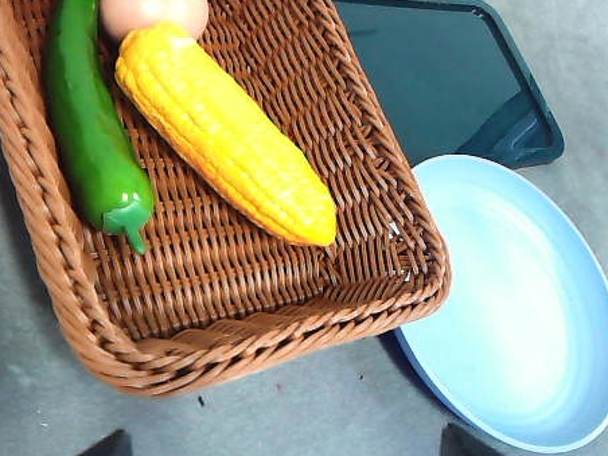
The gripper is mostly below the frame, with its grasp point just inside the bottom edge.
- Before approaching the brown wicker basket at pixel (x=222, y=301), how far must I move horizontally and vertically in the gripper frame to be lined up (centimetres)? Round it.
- 4 cm left, 4 cm down
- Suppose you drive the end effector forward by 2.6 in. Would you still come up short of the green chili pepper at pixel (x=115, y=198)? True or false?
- True
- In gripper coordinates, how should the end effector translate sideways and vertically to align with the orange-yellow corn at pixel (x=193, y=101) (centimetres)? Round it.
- 5 cm left, 6 cm up
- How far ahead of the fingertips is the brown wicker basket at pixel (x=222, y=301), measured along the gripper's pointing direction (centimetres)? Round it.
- About 19 cm
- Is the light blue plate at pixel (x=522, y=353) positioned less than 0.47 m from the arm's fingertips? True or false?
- True
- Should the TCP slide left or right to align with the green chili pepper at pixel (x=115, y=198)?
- Left
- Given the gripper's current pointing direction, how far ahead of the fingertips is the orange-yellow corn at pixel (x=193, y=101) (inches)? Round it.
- About 8 in
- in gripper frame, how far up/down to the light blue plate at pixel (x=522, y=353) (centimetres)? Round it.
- 11 cm down
